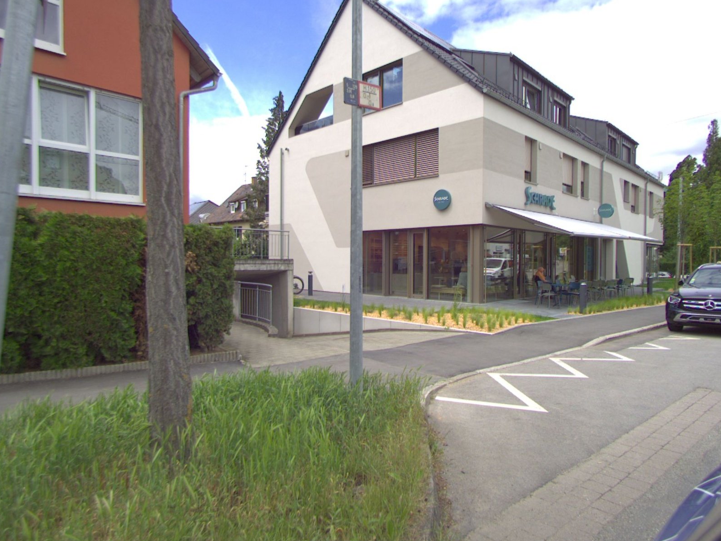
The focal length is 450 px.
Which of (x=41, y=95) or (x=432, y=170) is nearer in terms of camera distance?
(x=41, y=95)

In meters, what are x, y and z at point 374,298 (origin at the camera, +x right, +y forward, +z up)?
(0.51, 17.02, -1.03)

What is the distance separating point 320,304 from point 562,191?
12.2m

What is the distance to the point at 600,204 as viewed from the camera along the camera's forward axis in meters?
23.8

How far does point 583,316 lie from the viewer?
12388mm

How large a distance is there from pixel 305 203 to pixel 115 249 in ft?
55.0

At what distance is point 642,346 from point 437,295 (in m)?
10.4

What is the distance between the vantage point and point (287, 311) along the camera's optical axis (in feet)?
49.2

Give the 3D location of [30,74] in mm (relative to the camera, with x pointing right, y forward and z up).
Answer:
(-1070, 1423, 611)

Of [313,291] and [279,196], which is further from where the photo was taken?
[279,196]

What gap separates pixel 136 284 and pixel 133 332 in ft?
2.51

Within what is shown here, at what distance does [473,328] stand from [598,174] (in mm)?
17259

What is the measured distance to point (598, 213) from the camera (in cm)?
2351

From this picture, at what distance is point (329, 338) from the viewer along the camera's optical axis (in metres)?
11.2

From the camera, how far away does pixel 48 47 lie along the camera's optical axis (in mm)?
1364

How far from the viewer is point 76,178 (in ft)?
30.2

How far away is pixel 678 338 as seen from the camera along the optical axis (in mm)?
9735

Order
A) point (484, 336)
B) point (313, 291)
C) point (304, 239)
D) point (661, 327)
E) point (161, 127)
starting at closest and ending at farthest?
point (161, 127), point (484, 336), point (661, 327), point (313, 291), point (304, 239)

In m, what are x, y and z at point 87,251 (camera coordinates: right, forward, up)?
(-3.19, 5.16, 0.21)

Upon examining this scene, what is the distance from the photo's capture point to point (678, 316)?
1078 centimetres

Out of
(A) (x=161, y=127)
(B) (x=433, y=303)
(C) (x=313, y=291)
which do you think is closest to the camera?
(A) (x=161, y=127)

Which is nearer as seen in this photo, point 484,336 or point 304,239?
point 484,336

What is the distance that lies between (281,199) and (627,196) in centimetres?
2108
